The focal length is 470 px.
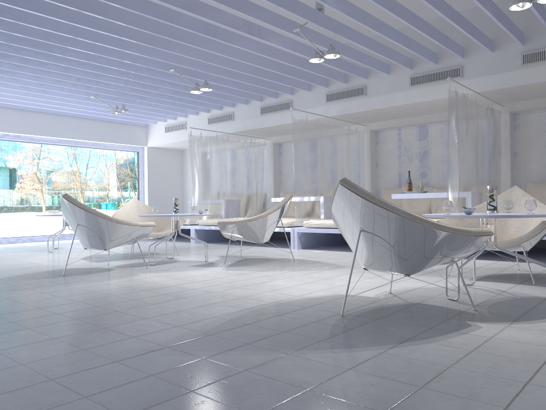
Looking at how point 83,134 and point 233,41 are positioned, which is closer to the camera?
point 233,41

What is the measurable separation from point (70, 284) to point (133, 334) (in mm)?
1844

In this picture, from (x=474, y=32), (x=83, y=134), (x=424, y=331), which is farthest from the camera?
(x=83, y=134)

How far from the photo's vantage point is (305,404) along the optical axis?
1.44m

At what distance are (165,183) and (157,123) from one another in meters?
1.42

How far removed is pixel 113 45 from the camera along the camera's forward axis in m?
5.41

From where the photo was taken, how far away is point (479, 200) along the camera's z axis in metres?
5.94

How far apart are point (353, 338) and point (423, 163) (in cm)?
603

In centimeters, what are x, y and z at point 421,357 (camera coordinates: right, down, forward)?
(58, 60, 186)

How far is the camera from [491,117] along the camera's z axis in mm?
6166

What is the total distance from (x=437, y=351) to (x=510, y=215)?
46.8 inches

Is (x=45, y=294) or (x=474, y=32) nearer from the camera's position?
(x=45, y=294)

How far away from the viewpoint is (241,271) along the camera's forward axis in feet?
14.5

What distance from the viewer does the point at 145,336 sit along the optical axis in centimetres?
224

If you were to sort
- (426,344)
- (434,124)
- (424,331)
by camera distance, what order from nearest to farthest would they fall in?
(426,344), (424,331), (434,124)

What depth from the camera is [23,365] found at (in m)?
1.84

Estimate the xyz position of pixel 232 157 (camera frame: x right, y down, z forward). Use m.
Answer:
(-0.75, -0.89, 8.85)

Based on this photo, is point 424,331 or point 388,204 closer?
point 424,331

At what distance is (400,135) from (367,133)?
55 cm

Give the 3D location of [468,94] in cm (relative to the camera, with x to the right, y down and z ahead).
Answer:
(251, -141, 607)

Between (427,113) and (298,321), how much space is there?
571 cm

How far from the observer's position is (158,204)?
35.7ft

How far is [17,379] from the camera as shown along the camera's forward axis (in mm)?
1691
